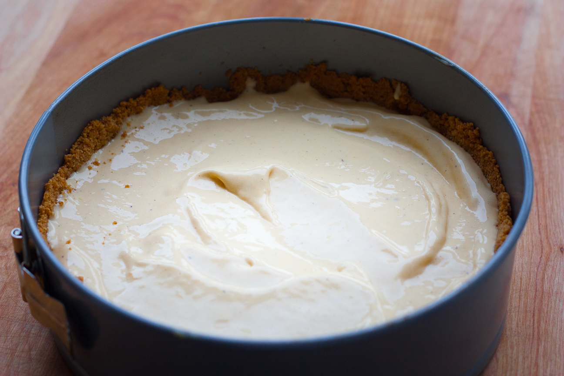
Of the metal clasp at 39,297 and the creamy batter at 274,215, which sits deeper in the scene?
It would be the creamy batter.
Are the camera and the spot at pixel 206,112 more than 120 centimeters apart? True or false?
false
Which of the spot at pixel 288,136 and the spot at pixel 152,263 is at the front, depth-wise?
The spot at pixel 152,263 is nearer the lens.
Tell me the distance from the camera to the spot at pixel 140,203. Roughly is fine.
I'd say 45 centimeters.
